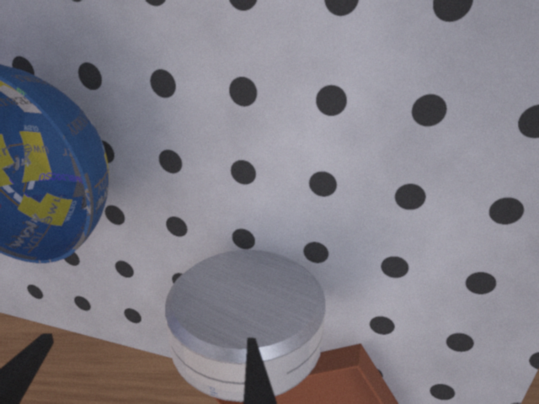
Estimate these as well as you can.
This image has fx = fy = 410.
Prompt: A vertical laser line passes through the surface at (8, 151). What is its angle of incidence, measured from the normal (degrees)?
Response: 47°

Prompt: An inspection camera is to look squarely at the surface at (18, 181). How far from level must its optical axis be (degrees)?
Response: 42°

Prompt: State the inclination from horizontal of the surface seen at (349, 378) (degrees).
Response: 0°

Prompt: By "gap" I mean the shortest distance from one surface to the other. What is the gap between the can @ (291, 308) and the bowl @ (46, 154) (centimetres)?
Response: 5cm

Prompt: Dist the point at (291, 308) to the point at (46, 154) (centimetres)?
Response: 18cm

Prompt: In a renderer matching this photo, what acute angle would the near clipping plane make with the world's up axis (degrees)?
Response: 58°

